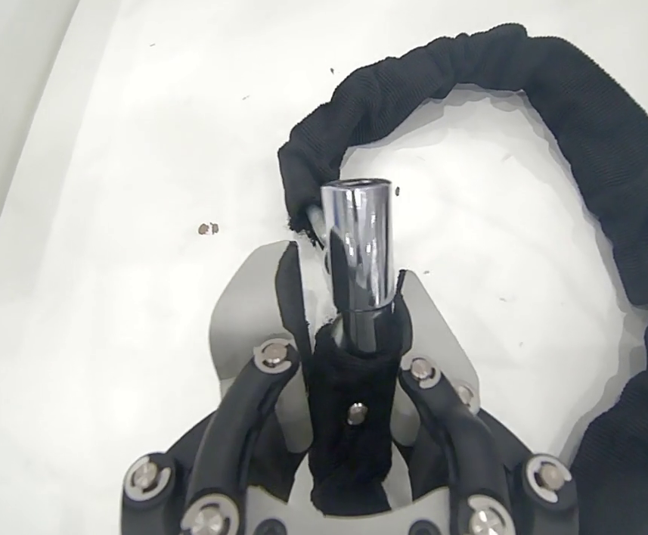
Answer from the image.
- Depth check: is the point at (435, 452) in front of the point at (320, 310) from the camera's point of view?
- Yes
- Estimate the distance from the camera to the point at (447, 50). Report lengths in mm. Tell me briefly.
- The depth is 157 mm.
- What's the as-the-crow-flies distance from the point at (319, 458) to the point at (447, 50), in mm? Tell me briefly.
- Straight line: 170 mm.
- what depth is the point at (319, 458) at
Report lengths in mm. Tell me briefly.
- Approximately 104 mm.
